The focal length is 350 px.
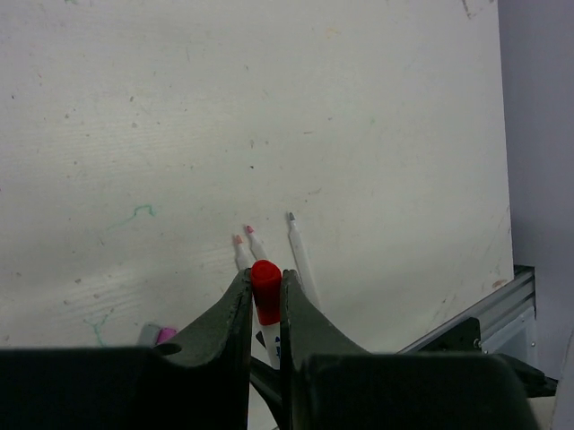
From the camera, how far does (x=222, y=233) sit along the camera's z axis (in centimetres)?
29.6

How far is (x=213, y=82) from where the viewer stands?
0.286 meters

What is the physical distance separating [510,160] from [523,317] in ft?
0.896

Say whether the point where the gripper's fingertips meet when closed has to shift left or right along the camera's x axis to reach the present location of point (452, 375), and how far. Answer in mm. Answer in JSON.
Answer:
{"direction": "right", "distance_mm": 23}

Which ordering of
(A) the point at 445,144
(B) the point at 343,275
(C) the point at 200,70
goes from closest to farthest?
(C) the point at 200,70 → (B) the point at 343,275 → (A) the point at 445,144

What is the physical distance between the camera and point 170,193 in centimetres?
27.1

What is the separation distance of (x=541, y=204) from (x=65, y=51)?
26.33 inches

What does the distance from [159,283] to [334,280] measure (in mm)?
178

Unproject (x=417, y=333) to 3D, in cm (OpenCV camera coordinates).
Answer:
(16.1, 15.0, 45.0)

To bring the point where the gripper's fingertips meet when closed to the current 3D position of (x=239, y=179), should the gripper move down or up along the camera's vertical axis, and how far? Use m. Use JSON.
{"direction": "up", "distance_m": 0.057}

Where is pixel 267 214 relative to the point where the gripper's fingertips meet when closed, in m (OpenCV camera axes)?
(-0.015, -0.027, 0.171)

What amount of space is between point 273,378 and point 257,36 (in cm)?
27.5

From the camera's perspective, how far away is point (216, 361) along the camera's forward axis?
0.201 ft

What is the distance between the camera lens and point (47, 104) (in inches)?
8.84

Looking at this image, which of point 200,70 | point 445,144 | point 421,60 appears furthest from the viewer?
point 445,144

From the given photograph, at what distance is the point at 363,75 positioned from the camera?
0.379m

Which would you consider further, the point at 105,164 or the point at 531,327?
the point at 531,327

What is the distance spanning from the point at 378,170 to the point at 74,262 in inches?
12.06

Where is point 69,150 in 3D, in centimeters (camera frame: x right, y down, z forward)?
(-15.0, -4.5, 23.2)

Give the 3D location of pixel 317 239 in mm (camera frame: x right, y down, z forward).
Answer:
(24, 22, 352)

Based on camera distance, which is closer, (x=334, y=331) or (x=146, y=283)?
(x=334, y=331)

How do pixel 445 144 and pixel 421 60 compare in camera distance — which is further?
pixel 445 144

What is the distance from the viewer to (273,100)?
1.042 ft

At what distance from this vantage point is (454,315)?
19.50 inches

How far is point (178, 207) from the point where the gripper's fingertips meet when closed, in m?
0.154

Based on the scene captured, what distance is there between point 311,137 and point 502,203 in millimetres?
393

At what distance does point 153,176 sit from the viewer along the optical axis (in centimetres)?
26.3
